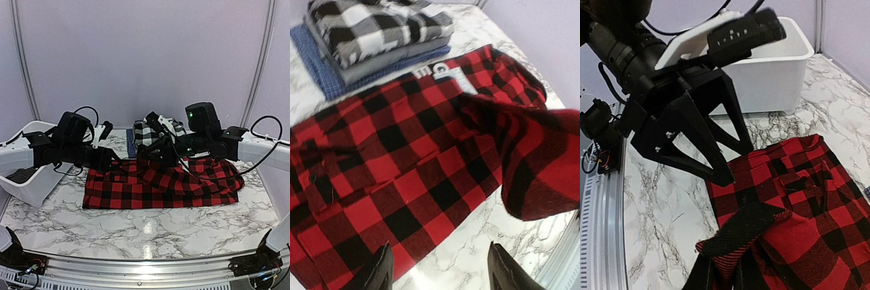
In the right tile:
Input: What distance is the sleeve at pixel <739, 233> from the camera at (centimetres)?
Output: 7.3
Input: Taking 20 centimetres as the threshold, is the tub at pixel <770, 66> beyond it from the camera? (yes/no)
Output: yes
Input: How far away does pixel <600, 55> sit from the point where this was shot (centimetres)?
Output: 16.4
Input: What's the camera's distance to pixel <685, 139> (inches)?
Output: 19.5
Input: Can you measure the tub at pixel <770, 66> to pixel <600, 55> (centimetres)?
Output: 29.3
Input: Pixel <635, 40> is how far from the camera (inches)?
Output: 6.0
